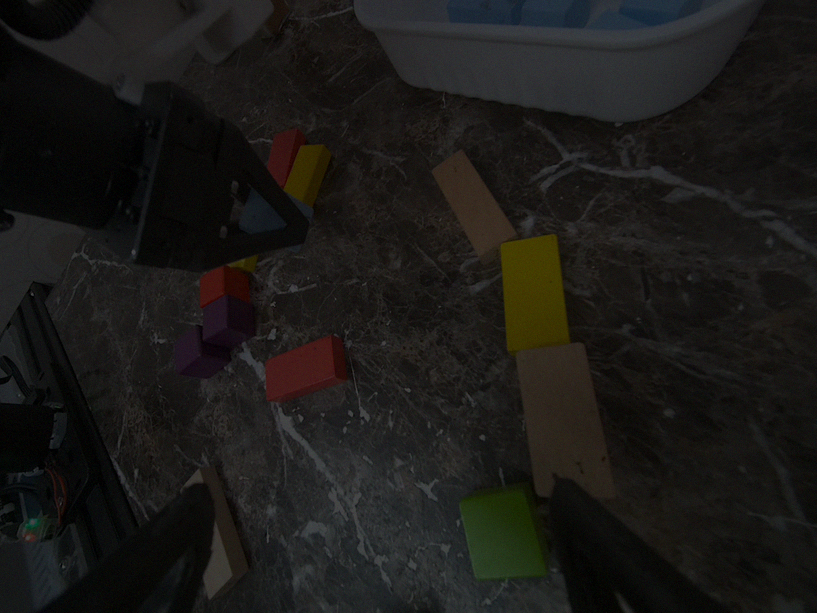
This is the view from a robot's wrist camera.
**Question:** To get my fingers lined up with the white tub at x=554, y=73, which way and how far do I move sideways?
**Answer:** 0.095m to the right.

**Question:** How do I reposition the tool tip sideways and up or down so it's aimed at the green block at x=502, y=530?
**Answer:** 0.052m to the right; 0.059m down.

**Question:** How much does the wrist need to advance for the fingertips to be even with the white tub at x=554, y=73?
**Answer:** 0.161m.

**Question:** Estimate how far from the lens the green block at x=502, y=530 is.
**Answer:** 0.148m.

